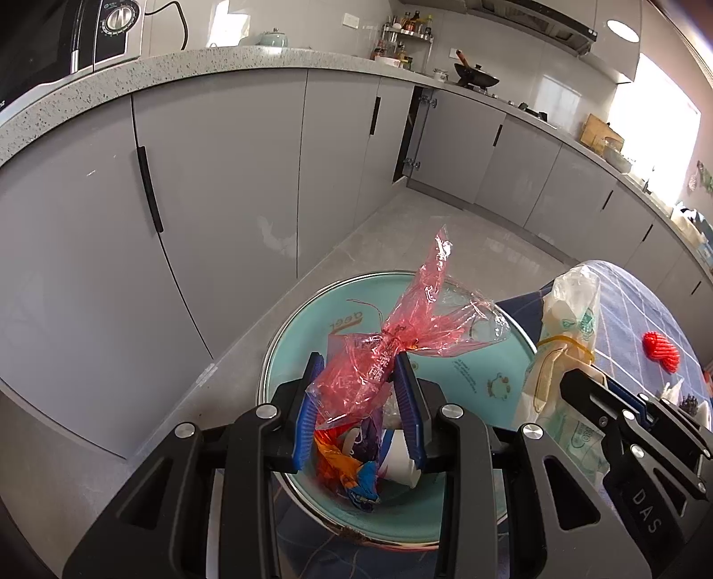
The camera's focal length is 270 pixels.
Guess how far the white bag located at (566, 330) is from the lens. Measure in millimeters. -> Around 120 mm.
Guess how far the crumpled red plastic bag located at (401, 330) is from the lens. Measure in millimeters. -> Around 136 mm.
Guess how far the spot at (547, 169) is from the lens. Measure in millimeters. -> Around 1211 mm.
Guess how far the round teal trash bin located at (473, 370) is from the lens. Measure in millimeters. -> Around 263 mm.
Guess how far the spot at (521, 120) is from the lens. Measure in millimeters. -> Around 1123 mm.
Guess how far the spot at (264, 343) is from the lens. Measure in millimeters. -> Around 795 mm.
